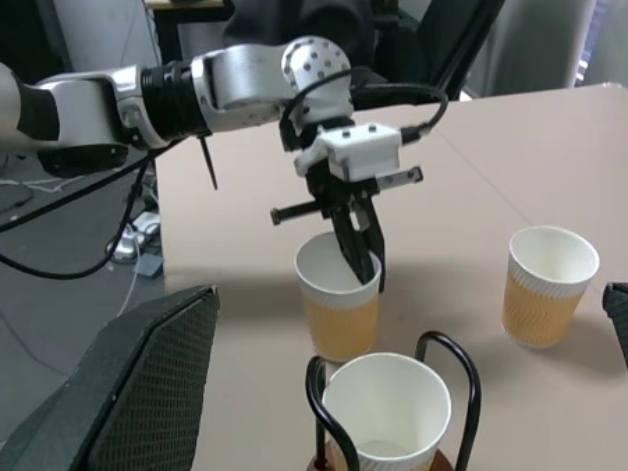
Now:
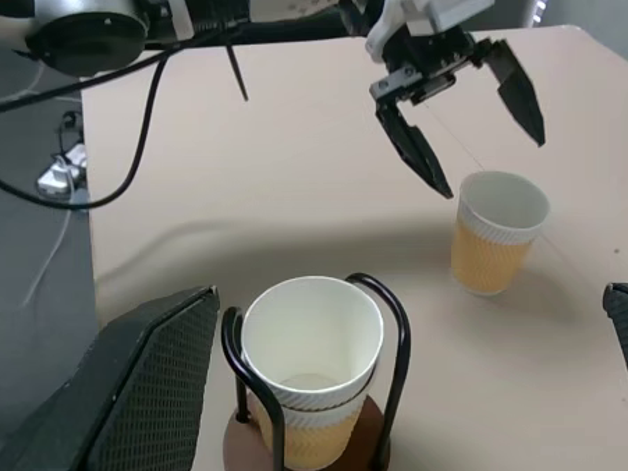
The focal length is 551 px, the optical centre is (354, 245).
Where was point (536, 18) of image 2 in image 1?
[579, 77]
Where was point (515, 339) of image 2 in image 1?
[573, 391]
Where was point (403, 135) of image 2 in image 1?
moved
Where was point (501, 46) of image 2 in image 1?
moved
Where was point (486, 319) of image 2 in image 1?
[543, 372]
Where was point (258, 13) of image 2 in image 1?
moved
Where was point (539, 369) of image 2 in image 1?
[598, 421]
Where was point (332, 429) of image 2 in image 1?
out of view
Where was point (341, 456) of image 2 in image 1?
out of view
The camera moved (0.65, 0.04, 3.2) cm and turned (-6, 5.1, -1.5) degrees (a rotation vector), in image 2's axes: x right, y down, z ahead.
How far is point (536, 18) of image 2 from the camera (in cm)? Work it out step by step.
Match in image 1: (579, 77)
Lens distortion: small
With the camera's turn undone = (579, 77) rotated by (6, -5.1, 1.5) degrees = (536, 24)
Shift in y = 24 - 18 = 6 px, too small to triangulate
Depth ≈ 126.5 cm
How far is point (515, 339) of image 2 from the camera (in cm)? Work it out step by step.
Match in image 1: (573, 391)
Lens distortion: small
With the camera's turn undone = (573, 391) rotated by (6, -5.1, 1.5) degrees = (511, 332)
Shift in y = 332 - 339 = -7 px, too small to triangulate
Depth ≈ 42.7 cm
